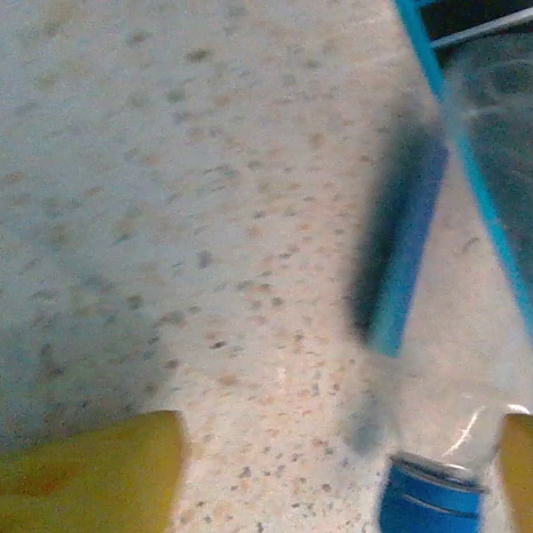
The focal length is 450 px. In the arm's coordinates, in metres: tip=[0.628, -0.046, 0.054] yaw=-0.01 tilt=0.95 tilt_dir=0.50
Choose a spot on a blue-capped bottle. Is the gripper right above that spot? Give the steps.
Blue-capped bottle: at (506, 229)
Where the gripper would land: (236, 400)
Offset right in the picture ≈ 0.059 m
Offset up in the picture ≈ 0.045 m
Picture right, in the arm's axes = (cos(yaw), sin(yaw)) = (cos(-0.01), sin(-0.01)) = (1.000, -0.010)
Picture up, in the arm's axes = (-sin(yaw), cos(yaw)) = (0.010, 1.000)
Move = offset right * picture right + offset up * picture up = 0.059 * (1.000, -0.010) + 0.045 * (0.010, 1.000) = (0.059, 0.044) m
Target = tip + move = (0.628, -0.046) + (0.059, 0.044) = (0.687, -0.002) m
Length of the move = sqrt(0.059^2 + 0.044^2) = 0.074 m
Lined up (within 0.02 m)? 0.074 >= 0.02, so no
